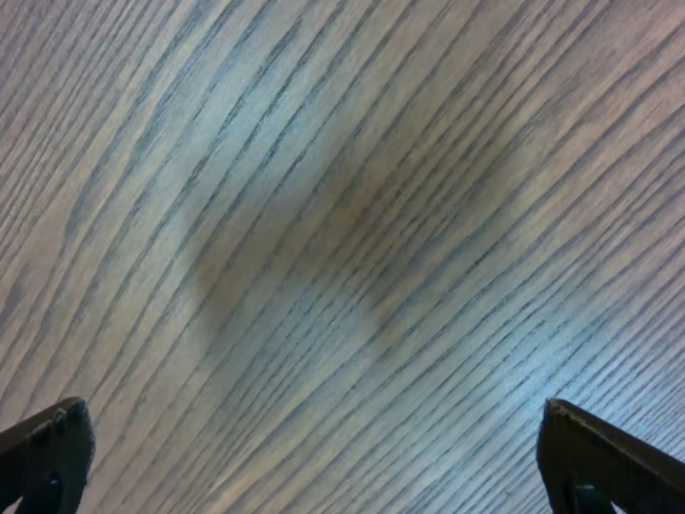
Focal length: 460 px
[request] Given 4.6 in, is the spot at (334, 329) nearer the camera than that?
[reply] No
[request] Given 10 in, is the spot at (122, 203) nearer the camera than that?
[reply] Yes
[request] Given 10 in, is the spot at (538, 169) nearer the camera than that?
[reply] Yes
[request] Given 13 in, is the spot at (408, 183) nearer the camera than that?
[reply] Yes
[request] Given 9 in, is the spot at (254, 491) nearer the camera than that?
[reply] Yes
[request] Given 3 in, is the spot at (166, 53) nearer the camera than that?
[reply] No
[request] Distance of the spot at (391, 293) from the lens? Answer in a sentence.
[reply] Seen from the camera, the spot at (391, 293) lies at a depth of 6.2 in.
